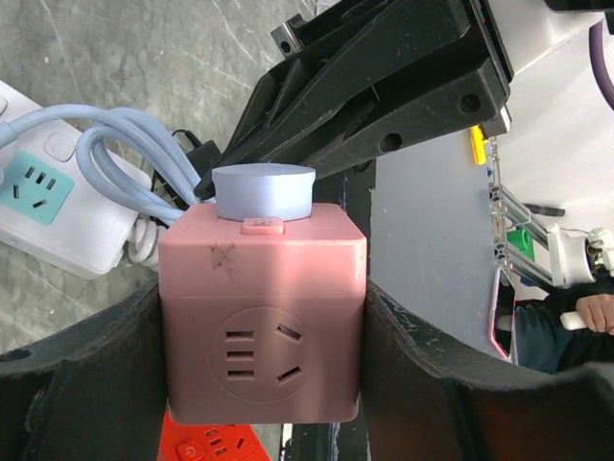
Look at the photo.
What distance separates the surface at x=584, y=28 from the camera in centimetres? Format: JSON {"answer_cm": 15.2}
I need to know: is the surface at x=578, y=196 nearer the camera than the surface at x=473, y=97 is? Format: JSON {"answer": false}
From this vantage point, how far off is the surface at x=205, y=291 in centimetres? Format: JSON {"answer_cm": 11.1}
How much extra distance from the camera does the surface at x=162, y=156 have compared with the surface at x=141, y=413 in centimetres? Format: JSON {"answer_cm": 13.0}
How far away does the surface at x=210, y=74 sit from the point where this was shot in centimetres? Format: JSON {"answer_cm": 38.3}
